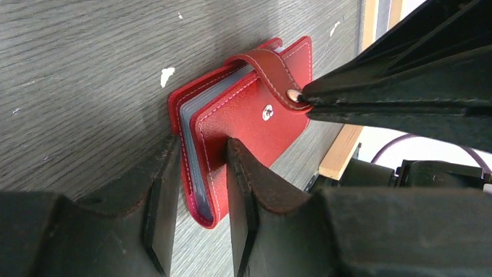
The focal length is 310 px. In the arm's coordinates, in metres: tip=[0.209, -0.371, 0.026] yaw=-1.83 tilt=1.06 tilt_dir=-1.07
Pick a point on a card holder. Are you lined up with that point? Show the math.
Card holder: pixel (235, 104)
Spot straight below the gripper: (182, 137)
Error right in the image: about 0.009 m
Error up in the image: about 0.019 m
Image right, in the arm's axes = (cos(yaw), sin(yaw)) = (cos(-1.83), sin(-1.83)) = (-0.256, -0.967)
Image up, in the arm's axes = (-sin(yaw), cos(yaw)) = (0.967, -0.256)
Move = error right * image right + error up * image up = 0.009 * (-0.256, -0.967) + 0.019 * (0.967, -0.256) = (0.016, -0.014) m
New position = tip + move = (0.209, -0.371) + (0.016, -0.014) = (0.225, -0.385) m
Length of the move = sqrt(0.016^2 + (-0.014)^2) = 0.021 m
Lined up (within 0.02 m)? 0.021 >= 0.02, so no
